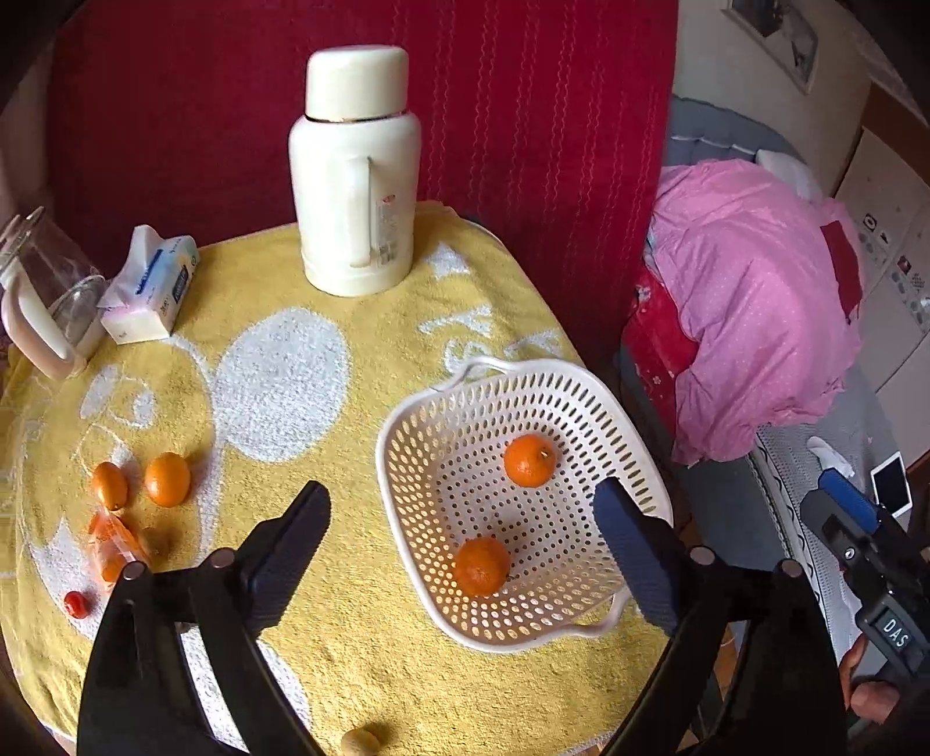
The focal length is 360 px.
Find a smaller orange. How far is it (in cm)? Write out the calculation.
Location: (529, 460)
Endpoints: (530, 434), (530, 487)
Apparent span = 487 - 434 = 53 px
Actual span: about 3.9 cm
Distance from the camera = focal length * actual span / apparent span = 360 * 3.9 / 53 = 26.5 cm
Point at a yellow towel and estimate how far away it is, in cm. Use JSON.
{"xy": [361, 658], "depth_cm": 17.9}
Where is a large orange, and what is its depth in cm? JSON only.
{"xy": [481, 566], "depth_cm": 19.5}
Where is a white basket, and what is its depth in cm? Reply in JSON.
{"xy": [407, 419], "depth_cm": 21.7}
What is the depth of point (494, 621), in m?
0.171
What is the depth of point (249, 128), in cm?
51.6
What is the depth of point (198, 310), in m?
0.312
